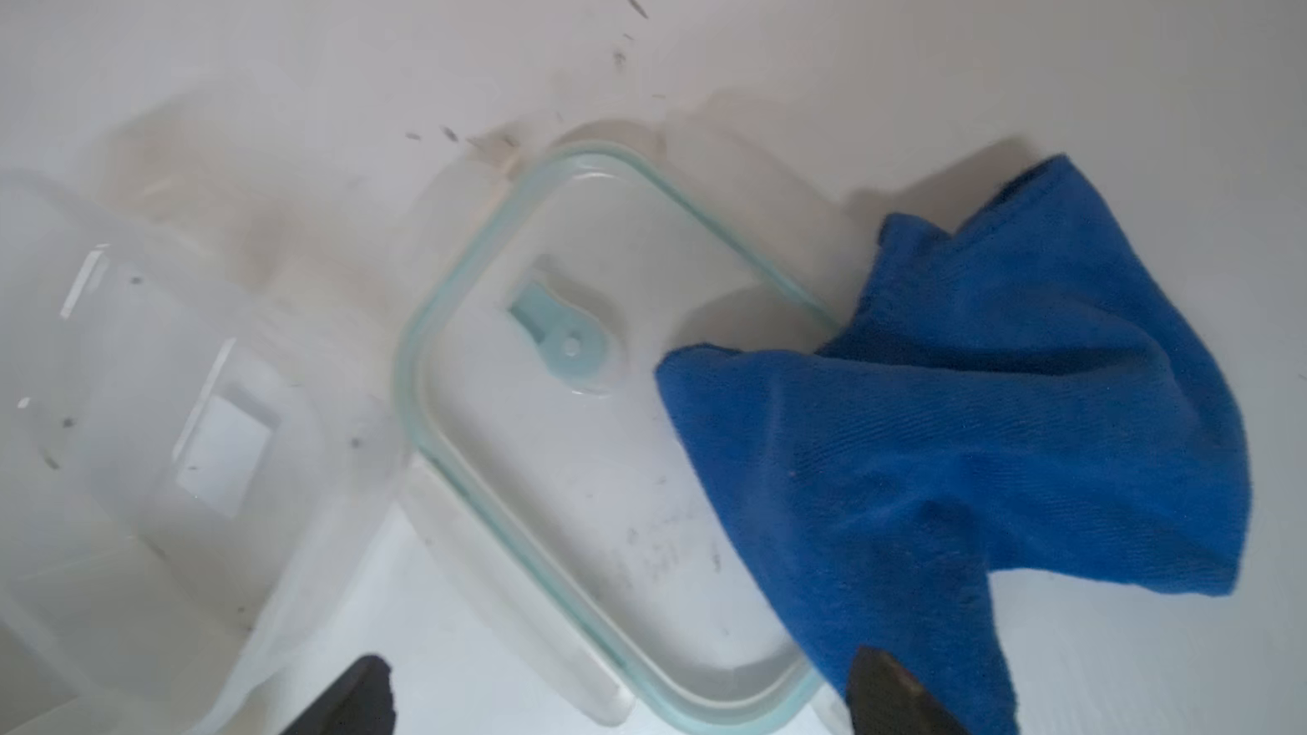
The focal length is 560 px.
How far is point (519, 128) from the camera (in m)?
0.261
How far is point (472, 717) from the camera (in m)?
0.235
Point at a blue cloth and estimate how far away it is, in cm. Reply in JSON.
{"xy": [1008, 424], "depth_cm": 17.3}
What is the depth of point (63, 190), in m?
0.316
